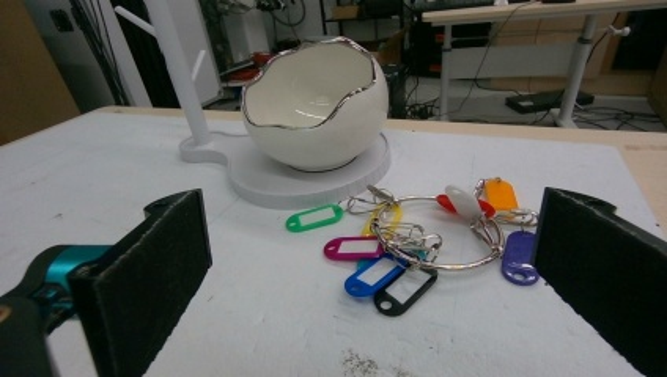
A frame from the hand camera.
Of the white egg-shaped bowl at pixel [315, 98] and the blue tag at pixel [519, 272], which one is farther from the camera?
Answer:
The white egg-shaped bowl
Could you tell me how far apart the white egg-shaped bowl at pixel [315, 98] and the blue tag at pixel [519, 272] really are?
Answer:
9.8 inches
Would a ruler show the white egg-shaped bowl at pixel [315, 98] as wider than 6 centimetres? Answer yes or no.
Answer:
Yes
